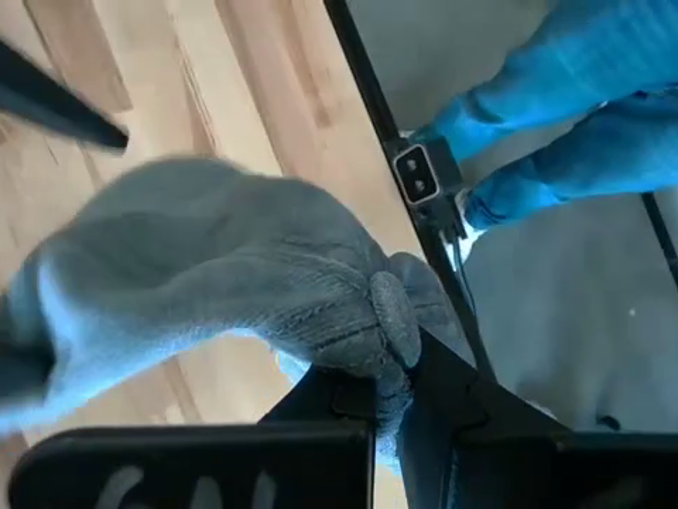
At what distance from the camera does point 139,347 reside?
0.083 m

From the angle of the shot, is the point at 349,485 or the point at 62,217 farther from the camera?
the point at 62,217

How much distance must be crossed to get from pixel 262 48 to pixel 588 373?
1.556 m

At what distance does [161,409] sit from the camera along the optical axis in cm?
31.6

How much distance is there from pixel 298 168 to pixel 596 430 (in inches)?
60.93

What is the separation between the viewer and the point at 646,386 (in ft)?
5.250

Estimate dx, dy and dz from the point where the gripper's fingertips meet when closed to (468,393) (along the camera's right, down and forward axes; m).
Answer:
(0.006, 0.001, -0.042)

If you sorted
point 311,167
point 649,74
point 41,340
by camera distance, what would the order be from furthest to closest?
point 649,74
point 311,167
point 41,340

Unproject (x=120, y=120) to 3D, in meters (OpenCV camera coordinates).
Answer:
(-0.158, -0.097, 0.335)

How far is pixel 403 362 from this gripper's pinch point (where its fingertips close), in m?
0.029

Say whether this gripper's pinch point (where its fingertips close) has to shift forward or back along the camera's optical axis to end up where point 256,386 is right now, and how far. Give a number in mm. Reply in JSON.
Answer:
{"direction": "forward", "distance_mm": 231}

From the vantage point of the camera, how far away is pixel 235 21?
0.378m

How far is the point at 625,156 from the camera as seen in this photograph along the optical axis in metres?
0.756

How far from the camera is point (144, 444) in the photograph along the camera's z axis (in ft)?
0.114

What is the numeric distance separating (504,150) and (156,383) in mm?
1324

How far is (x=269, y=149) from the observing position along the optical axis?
0.371 meters

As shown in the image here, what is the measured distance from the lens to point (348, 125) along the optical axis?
0.399m

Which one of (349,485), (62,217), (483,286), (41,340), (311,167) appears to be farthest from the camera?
(483,286)

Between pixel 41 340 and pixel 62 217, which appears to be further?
pixel 62 217

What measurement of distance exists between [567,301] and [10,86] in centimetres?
167.2

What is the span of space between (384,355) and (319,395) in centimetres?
1.7

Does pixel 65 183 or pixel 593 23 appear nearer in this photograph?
pixel 65 183

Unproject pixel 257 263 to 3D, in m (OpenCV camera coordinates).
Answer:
(-0.015, 0.002, 0.083)

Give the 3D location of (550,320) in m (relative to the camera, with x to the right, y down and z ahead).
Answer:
(0.697, 0.217, 1.486)

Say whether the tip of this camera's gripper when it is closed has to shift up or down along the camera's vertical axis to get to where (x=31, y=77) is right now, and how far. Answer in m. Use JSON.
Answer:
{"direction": "up", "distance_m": 0.058}

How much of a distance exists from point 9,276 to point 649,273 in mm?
1977

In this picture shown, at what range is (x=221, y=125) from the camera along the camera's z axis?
0.361 meters
